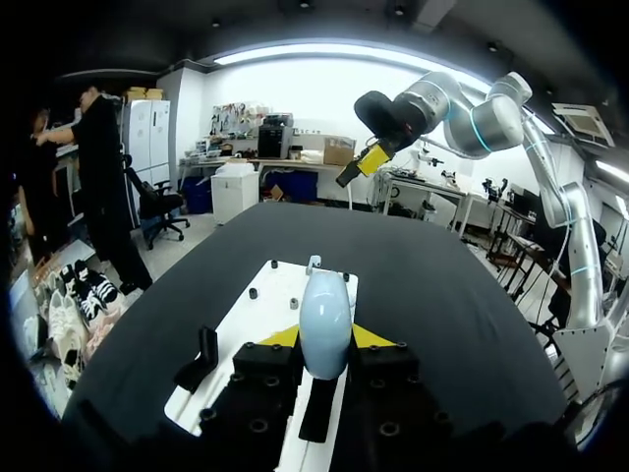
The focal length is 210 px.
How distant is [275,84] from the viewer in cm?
241.8

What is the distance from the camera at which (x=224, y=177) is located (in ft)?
6.362

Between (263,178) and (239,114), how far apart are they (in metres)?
1.372

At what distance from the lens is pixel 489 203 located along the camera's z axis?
2214 mm

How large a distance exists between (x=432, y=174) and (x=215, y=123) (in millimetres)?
3571

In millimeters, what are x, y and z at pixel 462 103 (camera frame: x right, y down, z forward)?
(267, -287, 273)

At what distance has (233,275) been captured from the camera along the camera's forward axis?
32.0 centimetres

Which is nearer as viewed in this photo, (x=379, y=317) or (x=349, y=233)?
(x=379, y=317)

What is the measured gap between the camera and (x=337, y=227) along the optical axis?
0.542 m

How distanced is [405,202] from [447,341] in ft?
9.561

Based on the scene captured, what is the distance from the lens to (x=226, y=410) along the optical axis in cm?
4.6

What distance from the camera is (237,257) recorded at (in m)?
0.372

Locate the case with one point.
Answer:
[324, 319]

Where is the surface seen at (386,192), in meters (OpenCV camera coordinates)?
(0.673, -0.643, 2.290)

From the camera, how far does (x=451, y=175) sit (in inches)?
82.09

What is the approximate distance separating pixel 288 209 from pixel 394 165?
8.324 feet

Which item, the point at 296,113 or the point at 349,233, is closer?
the point at 349,233

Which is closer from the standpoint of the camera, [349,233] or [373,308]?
[373,308]
